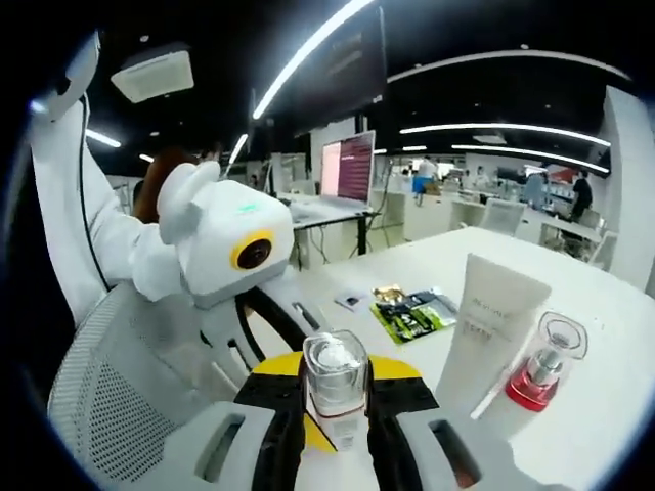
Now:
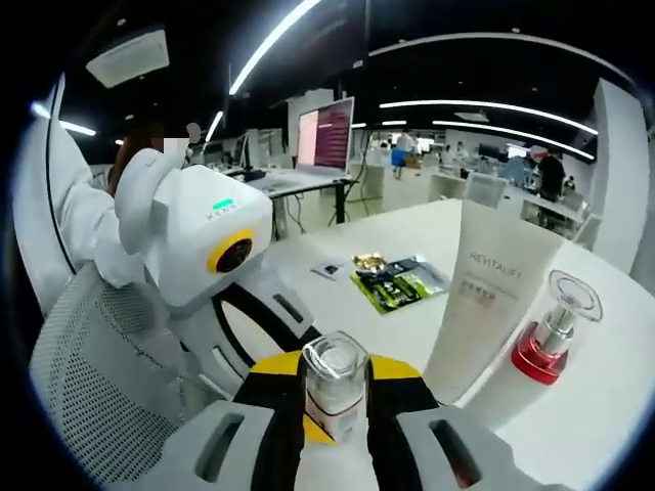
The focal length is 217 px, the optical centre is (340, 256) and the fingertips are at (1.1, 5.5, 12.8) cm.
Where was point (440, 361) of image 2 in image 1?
[445, 391]
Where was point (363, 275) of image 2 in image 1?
[383, 307]
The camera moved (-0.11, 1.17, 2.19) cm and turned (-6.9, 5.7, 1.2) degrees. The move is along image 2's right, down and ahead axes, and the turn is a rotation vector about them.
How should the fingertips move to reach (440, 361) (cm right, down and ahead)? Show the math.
In image 1: (445, 391)
Lens distortion: too large to triangulate
Depth by eye ~ 13.5 cm
Right of the camera ~ 7.4 cm
Down from the camera ~ 7.8 cm
From the fingertips = (right, down, depth) - fingertips = (7.4, 7.8, 13.5) - (1.1, 5.5, 12.8) = (6.3, 2.3, 0.7) cm
Would closing now pinch that exact spot? no
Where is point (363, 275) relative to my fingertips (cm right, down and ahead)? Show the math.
In image 1: (383, 307)
Lens distortion: small
Without the rotation = (383, 307) rotated by (6.9, -5.7, -1.2) degrees = (361, 279)
Disparity in y = 279 - 275 = 4 px, too small to triangulate
Depth by eye ~ 38.2 cm
Right of the camera = (x - centre x) * depth / focal length = (363 - 340) * 38.2 / 217 = 4.0 cm
Down from the camera = (y - centre y) * depth / focal length = (275 - 256) * 38.2 / 217 = 3.3 cm
From the fingertips = (right, down, depth) - fingertips = (4.0, 3.3, 38.2) - (1.1, 5.5, 12.8) = (2.9, -2.2, 25.4) cm
Would closing now pinch that exact spot? no
